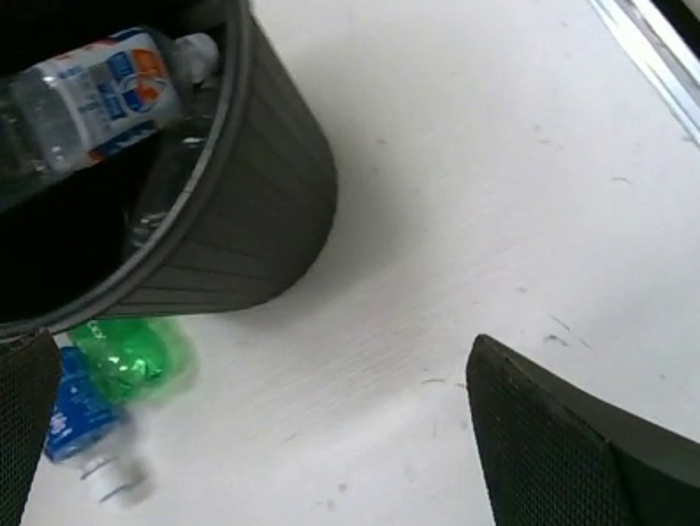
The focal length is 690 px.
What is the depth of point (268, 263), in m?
0.422
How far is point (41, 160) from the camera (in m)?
0.378
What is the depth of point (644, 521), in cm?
7.6
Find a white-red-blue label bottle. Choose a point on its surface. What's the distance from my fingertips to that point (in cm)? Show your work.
Where the fingertips would meet: pixel (259, 349), depth ≈ 14.9 cm
White-red-blue label bottle: pixel (60, 113), depth ≈ 38.0 cm
Forward = object depth - fingertip depth = 38.0 - 14.9 = 23.1 cm
Right of the fingertips ≈ -12.0 cm
Down from the fingertips ≈ -10.5 cm
Distance = √(forward² + right² + down²) = √(23.1² + (-12.0)² + (-10.5)²) = 28.1 cm
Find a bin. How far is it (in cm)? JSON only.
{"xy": [254, 219], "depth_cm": 34.7}
